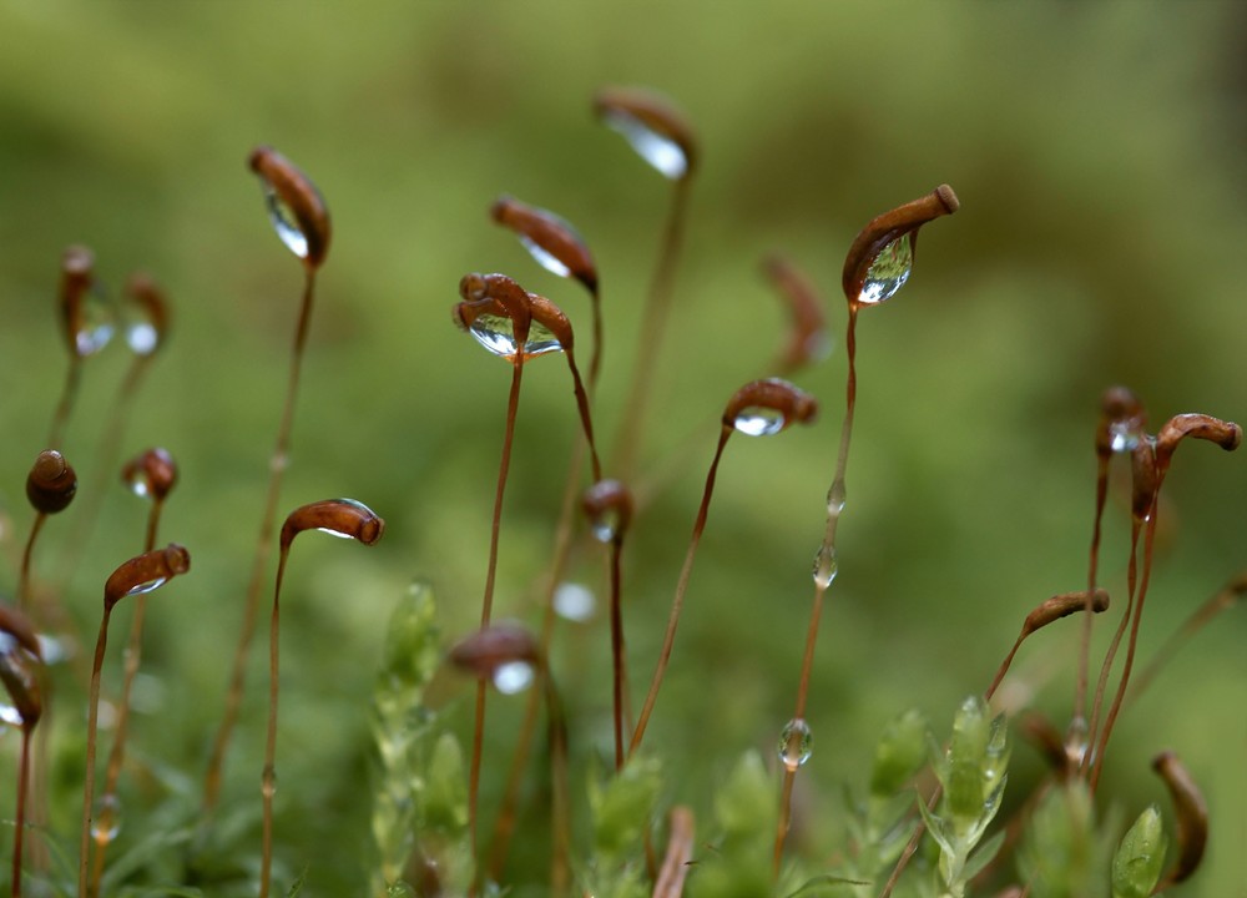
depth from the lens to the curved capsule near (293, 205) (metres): 0.036
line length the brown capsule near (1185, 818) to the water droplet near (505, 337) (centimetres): 1.7
